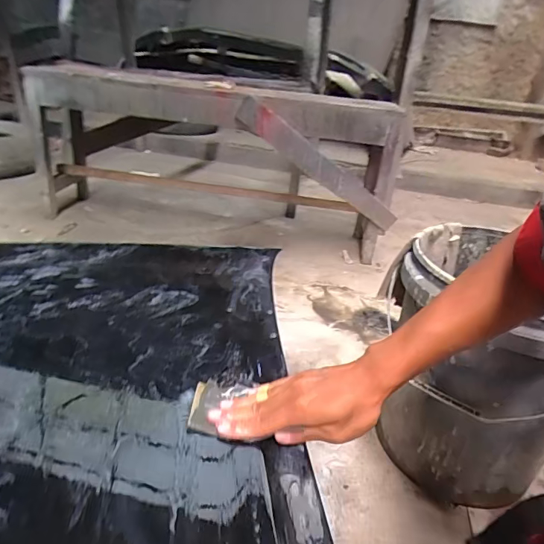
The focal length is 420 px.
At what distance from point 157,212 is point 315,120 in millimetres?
807

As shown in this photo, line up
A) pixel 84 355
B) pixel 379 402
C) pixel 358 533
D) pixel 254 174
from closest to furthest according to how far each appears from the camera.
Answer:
pixel 379 402
pixel 84 355
pixel 358 533
pixel 254 174

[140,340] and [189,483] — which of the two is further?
[140,340]

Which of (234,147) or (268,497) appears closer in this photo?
(268,497)

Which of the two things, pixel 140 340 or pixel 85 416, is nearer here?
pixel 85 416

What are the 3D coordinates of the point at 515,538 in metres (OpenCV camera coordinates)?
(0.158, 0.173, 0.275)

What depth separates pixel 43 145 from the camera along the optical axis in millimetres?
1396

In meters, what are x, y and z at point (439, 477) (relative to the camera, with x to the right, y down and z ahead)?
(0.258, 0.317, 0.655)

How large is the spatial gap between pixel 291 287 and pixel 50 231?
0.86 metres

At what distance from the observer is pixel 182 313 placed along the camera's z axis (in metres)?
0.60

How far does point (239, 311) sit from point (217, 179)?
190.6 cm

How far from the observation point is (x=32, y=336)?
1.663ft

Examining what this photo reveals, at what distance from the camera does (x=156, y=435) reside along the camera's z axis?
40.7 cm

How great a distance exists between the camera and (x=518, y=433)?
580 mm

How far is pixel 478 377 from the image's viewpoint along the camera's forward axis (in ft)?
1.90

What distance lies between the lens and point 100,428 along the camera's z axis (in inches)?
15.75

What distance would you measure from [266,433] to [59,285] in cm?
41.3

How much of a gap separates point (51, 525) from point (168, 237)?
4.202 ft

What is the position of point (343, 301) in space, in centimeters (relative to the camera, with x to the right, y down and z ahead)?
(20.9, 8.5, 123.1)

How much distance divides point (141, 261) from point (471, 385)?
0.57 m

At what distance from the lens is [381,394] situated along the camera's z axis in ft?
1.33

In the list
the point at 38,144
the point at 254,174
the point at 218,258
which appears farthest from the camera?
the point at 254,174

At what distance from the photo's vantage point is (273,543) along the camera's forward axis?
324mm
